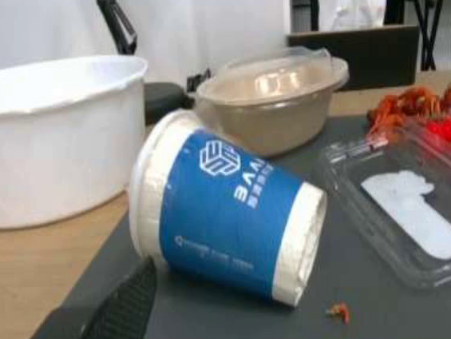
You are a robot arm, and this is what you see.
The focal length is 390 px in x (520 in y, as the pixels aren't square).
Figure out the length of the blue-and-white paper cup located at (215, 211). Probably 13.1 centimetres.
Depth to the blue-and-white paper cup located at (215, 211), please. Roughly 24.8 centimetres.
